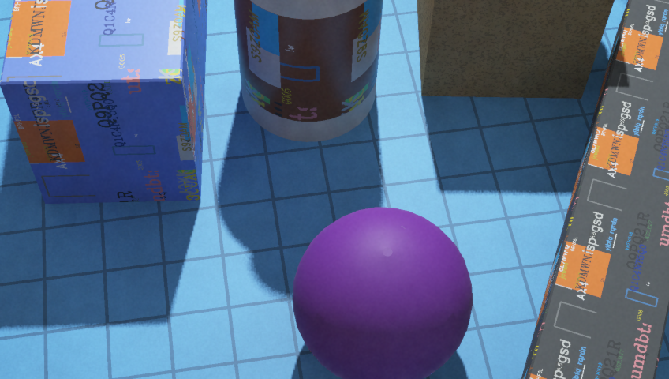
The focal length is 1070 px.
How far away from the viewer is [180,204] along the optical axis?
1.509 ft

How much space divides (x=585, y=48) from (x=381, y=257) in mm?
157

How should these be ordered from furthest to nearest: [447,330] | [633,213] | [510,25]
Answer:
[510,25] → [633,213] → [447,330]

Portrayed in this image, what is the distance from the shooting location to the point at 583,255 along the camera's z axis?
401 millimetres

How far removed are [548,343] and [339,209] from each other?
4.63 inches

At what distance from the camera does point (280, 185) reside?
1.529 ft

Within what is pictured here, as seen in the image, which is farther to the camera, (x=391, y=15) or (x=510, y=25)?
(x=391, y=15)

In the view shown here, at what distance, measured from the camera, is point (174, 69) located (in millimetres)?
395

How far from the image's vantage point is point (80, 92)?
396 mm

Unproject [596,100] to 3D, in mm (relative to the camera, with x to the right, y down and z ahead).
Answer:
(121, -41, 495)

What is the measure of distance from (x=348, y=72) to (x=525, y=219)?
0.323 feet

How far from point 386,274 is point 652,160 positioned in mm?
129

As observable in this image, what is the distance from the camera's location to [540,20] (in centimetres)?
45.1

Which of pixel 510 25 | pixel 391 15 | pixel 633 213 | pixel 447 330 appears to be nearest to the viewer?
pixel 447 330

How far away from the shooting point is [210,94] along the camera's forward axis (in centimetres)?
49.3

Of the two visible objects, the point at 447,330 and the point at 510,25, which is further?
the point at 510,25

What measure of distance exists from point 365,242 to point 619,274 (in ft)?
0.32

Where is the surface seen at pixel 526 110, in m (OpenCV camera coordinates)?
(0.088, -0.036, 0.491)

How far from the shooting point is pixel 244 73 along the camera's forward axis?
18.36 inches

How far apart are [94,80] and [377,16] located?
0.12 meters

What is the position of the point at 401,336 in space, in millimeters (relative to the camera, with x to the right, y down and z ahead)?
(23, 50, 368)

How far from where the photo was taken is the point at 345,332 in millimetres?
370
